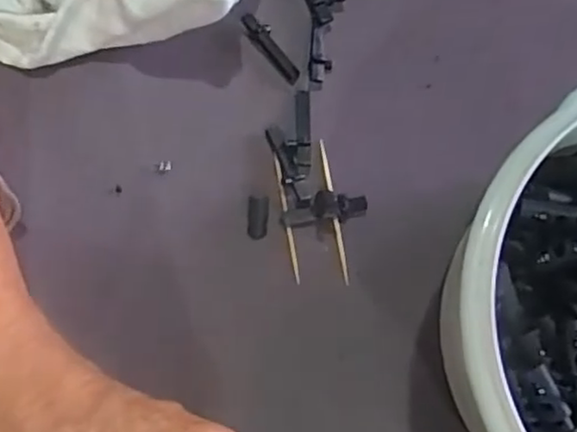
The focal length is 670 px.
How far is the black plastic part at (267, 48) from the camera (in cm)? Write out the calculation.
Endpoints: (245, 13), (294, 84)
Physical size: about 3.8 cm
Size in pixels = sqrt((294 - 245)^2 + (84 - 13)^2) = 86 px
Depth = focal length * physical size / size in pixels = 670 * 3.8 / 86 = 29.6 cm
